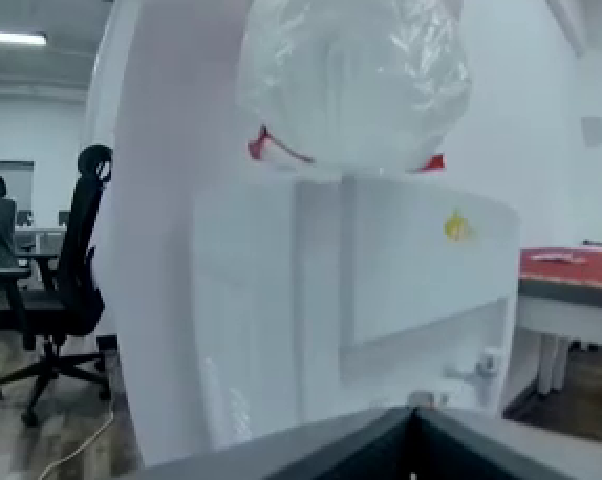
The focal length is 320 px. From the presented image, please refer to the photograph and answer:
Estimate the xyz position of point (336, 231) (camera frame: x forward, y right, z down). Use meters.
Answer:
(0.173, 0.019, -0.005)

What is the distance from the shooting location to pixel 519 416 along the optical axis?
1.03 meters

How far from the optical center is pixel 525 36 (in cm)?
93.2

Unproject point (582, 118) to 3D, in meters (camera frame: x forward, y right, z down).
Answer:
(1.418, 1.712, -0.823)

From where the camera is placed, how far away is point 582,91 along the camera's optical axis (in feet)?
4.78

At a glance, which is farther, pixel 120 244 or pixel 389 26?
pixel 120 244

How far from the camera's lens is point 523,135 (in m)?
0.92

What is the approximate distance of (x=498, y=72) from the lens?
81.5cm

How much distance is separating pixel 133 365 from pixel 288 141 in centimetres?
34.0

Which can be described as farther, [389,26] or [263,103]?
[263,103]

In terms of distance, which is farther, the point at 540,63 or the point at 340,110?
the point at 540,63

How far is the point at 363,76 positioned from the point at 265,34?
0.369 feet

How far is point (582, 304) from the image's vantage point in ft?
0.88

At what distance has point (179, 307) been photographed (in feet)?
1.38

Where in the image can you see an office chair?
[51,281]

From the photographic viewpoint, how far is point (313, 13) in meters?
0.25

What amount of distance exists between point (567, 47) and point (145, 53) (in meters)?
2.15

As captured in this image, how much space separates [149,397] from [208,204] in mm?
279
